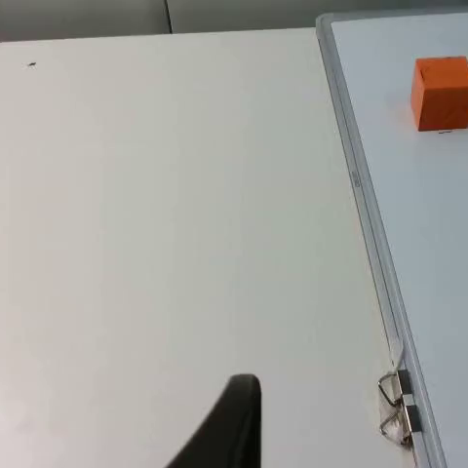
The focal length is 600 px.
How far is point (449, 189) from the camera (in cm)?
54.5
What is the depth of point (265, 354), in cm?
44.1
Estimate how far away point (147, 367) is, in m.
0.435
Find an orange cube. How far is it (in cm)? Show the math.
Location: (444, 82)
Edges: (444, 58), (444, 129)
Apparent size = 129 - 58 = 71 px
Physical size ~ 6.7 cm
Depth = focal length * physical size / apparent size = 600 * 6.7 / 71 = 56.6 cm
